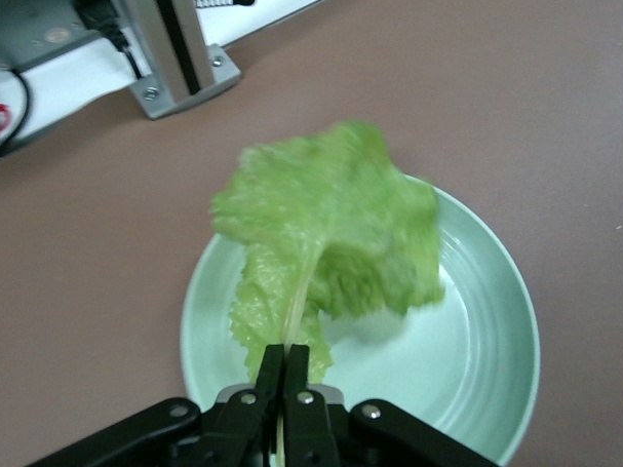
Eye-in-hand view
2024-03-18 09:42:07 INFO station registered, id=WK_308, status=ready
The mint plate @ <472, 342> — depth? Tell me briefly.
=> Roughly 9.1 inches.
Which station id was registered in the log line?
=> WK_308
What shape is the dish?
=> The dish is round.
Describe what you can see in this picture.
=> A black gripper holds a green lettuce leaf over a pale mint plate on a brownish surface. In the upper left corner there is some metal equipment with screws and black cables on a white surface.
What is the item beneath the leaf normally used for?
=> Serving or holding food
